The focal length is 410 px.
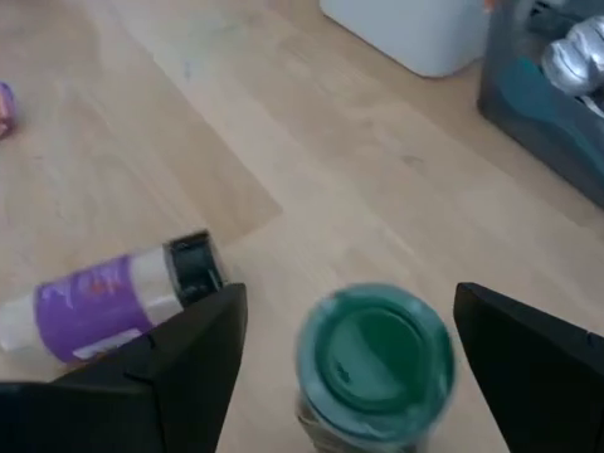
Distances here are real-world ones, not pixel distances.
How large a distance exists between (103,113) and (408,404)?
362 millimetres

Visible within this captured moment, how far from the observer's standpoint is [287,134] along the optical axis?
1.066ft

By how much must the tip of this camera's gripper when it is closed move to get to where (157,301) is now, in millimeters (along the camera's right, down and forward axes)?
(-86, 19, 100)

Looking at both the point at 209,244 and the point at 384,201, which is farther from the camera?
the point at 384,201

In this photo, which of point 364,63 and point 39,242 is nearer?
point 39,242

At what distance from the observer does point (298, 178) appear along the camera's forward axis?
0.30 metres

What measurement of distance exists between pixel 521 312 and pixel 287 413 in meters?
0.15

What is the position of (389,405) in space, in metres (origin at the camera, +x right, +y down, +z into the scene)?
(0.022, 0.045, 0.102)

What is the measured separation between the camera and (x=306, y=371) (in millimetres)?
109

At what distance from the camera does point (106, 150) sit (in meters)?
0.33

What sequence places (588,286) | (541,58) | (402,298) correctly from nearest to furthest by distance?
(402,298) → (588,286) → (541,58)

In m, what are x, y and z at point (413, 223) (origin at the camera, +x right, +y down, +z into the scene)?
(0.073, -0.002, 0.264)

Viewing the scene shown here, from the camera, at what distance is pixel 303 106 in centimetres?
34.3

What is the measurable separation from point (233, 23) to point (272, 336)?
35.3 centimetres

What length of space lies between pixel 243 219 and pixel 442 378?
196 mm

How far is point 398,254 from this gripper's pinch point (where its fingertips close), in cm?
15.0

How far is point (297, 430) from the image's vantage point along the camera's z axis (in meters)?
0.20

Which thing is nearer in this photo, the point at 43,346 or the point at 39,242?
the point at 43,346

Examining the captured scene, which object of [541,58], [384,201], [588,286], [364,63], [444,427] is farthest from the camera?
[364,63]

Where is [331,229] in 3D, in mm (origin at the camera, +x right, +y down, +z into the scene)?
(19, 2, 267)

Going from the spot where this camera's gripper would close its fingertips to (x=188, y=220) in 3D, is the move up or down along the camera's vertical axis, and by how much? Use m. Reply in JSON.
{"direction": "up", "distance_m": 0.023}

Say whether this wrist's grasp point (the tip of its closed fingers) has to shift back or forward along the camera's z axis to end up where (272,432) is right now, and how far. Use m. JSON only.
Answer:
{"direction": "forward", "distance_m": 0.090}

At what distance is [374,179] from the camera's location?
0.947 feet

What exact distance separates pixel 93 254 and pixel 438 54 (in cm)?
30.0

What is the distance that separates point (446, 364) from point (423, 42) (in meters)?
0.29

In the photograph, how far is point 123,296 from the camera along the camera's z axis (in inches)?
8.06

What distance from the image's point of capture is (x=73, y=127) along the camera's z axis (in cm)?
35.6
